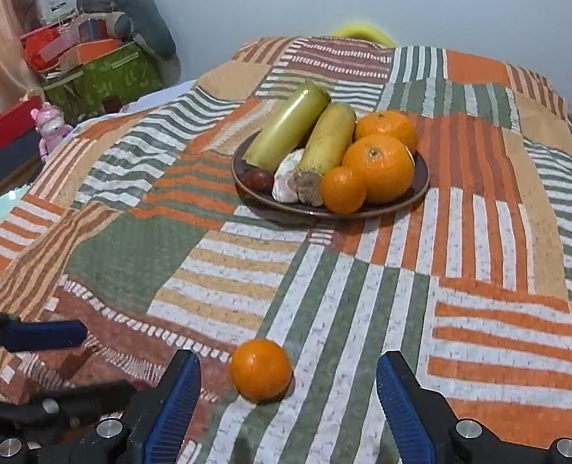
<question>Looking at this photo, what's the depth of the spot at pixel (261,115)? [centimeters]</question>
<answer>50.1 centimeters</answer>
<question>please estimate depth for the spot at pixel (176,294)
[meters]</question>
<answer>0.251 meters</answer>
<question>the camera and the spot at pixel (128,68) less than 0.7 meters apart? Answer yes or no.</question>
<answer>no</answer>
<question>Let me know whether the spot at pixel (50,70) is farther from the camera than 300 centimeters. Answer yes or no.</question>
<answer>no</answer>
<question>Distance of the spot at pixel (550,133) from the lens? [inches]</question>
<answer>16.5 inches</answer>
